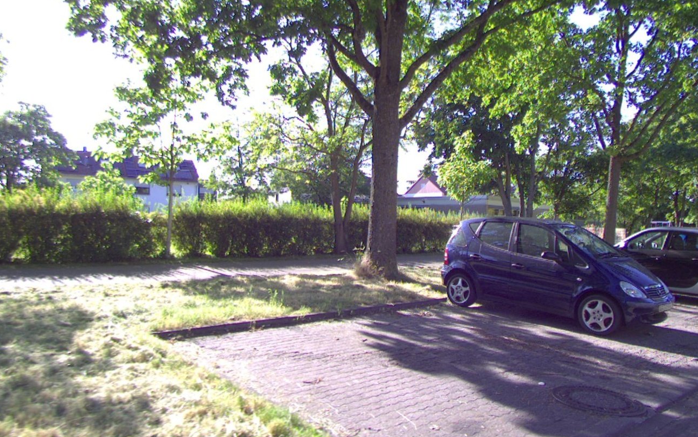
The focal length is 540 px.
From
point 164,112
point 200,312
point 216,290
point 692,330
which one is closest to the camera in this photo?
point 200,312

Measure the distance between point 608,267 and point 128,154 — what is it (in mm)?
14285

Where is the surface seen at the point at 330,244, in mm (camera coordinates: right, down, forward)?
(-724, 962, 20931)

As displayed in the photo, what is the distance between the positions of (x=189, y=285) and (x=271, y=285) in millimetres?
1615

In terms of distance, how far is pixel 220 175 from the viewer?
188ft

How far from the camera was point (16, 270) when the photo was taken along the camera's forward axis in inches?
488

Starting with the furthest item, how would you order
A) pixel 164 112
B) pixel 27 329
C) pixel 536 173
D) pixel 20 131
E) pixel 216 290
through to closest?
1. pixel 20 131
2. pixel 536 173
3. pixel 164 112
4. pixel 216 290
5. pixel 27 329

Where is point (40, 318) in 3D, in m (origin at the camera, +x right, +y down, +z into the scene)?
(-3.84, 1.20, 6.55)

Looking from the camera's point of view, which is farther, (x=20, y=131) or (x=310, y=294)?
(x=20, y=131)

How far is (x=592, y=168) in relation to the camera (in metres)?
34.9

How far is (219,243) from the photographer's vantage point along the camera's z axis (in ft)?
58.9

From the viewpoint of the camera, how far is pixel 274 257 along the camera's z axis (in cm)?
1880

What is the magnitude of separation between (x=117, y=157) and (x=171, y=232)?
2.83 m

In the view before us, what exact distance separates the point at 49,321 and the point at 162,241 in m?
10.4

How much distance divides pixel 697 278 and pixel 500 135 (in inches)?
831

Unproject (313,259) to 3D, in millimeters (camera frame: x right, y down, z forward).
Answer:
(-1224, 1365, 18535)

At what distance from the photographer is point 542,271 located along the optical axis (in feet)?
27.7

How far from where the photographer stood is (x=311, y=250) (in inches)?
806

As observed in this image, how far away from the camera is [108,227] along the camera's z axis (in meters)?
15.2

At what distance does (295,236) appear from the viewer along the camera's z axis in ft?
66.2

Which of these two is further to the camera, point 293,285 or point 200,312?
point 293,285

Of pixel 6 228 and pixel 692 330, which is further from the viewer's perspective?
pixel 6 228

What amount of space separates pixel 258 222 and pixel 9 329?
12.7 meters
